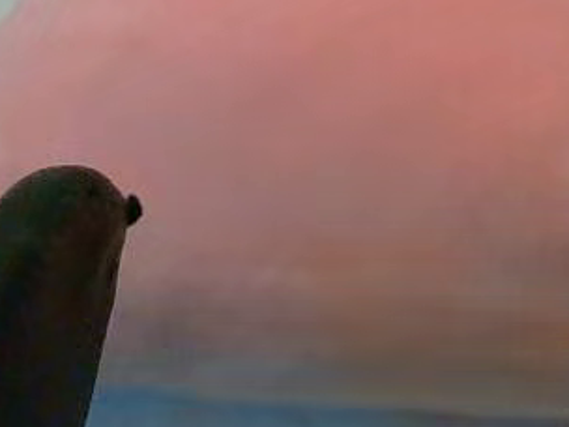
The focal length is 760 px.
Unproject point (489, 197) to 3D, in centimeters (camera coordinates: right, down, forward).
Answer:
(4.5, -0.3, 16.7)

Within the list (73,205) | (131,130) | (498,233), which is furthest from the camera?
(131,130)

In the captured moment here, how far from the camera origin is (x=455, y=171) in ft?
0.559

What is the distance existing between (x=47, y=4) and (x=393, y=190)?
5.20 inches

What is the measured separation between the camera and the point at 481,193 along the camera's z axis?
0.168m

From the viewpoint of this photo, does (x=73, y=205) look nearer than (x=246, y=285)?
Yes

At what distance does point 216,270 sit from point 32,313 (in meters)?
0.113

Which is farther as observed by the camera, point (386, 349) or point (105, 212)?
point (386, 349)

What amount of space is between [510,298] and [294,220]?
0.051 meters

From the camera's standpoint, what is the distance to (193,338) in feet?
0.625

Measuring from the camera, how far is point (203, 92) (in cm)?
19.1

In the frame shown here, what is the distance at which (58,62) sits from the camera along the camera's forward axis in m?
0.214

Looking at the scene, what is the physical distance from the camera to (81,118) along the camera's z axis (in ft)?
0.657

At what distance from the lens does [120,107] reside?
0.197m

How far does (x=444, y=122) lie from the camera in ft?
0.569

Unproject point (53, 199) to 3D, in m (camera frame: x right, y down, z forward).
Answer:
(-0.026, -0.002, 0.089)

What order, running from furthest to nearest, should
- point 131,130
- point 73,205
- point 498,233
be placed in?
point 131,130
point 498,233
point 73,205

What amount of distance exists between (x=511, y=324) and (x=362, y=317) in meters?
0.033

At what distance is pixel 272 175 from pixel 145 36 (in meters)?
0.056

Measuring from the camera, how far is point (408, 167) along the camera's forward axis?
173mm

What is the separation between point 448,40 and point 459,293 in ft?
0.199

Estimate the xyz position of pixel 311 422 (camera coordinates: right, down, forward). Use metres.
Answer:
(0.009, 0.067, 0.253)

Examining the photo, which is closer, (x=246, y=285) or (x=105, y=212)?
(x=105, y=212)
